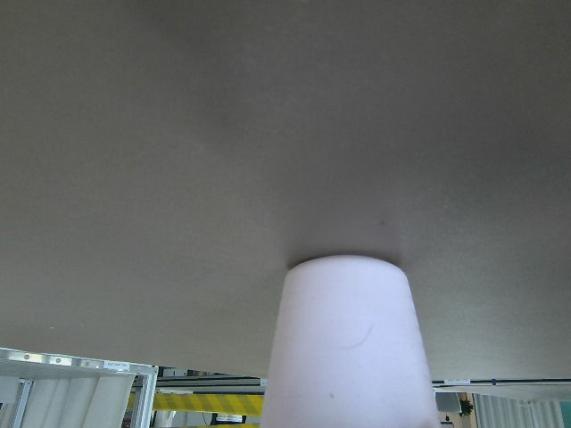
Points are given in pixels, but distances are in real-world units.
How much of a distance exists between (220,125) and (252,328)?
10.78 inches

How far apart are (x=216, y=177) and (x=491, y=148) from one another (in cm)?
7.6

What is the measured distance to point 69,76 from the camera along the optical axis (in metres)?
0.089

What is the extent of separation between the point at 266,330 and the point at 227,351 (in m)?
0.163

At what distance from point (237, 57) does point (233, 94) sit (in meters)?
0.011

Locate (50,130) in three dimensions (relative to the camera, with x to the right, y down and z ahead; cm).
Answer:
(-6.1, -2.2, 10.7)

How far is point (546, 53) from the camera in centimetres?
7.8

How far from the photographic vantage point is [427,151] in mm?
108

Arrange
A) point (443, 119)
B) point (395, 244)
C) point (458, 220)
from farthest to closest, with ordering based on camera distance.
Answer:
point (395, 244)
point (458, 220)
point (443, 119)

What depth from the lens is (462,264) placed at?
0.184 metres

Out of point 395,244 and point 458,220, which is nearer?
point 458,220

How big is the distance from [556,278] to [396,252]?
0.282 feet

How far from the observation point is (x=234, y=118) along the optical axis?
0.325 feet

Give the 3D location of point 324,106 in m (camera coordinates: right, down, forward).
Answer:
(0.009, -0.025, 0.094)

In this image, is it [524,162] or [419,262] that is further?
[419,262]

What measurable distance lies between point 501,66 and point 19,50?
0.316 feet

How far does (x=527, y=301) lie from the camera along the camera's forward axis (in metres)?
0.237

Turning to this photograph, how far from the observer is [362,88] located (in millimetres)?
89

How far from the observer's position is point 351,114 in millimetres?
96

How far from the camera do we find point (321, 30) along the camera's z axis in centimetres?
7.6

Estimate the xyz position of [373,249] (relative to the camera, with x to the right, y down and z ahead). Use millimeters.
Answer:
(36, 14, 172)

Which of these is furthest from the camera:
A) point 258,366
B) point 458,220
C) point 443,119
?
point 258,366

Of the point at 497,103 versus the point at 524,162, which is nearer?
the point at 497,103
